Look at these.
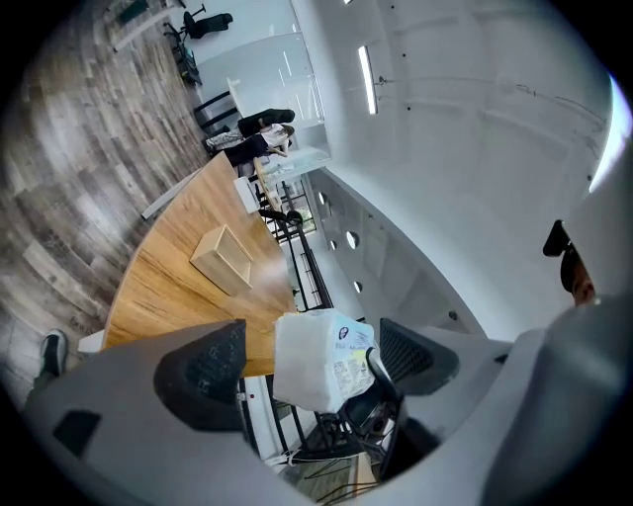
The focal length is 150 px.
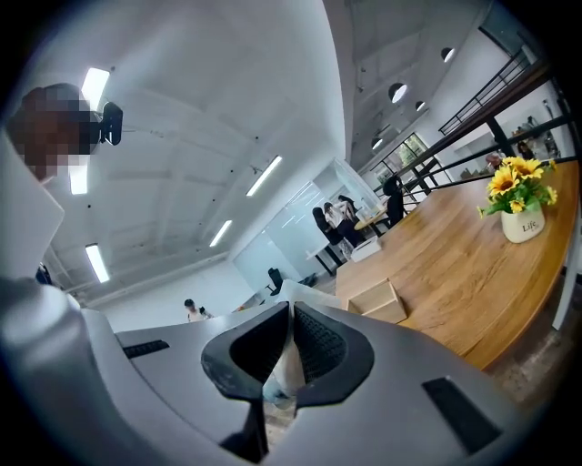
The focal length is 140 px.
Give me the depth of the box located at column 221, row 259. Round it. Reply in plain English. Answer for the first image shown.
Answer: 1 ft, roughly.
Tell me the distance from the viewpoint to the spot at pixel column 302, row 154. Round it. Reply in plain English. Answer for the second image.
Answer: It's roughly 12 ft from the lens.
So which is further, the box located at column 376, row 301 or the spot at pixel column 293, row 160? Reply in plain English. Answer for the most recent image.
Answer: That's the spot at pixel column 293, row 160.
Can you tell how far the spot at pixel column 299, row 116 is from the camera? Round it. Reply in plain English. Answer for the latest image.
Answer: Roughly 9 ft.
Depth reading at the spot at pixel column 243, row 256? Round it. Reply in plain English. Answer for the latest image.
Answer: It's about 16 ft away.
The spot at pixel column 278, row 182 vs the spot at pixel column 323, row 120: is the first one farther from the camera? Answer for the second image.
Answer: Yes
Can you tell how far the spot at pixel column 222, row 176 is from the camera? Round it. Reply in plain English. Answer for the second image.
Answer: 10 ft or so.
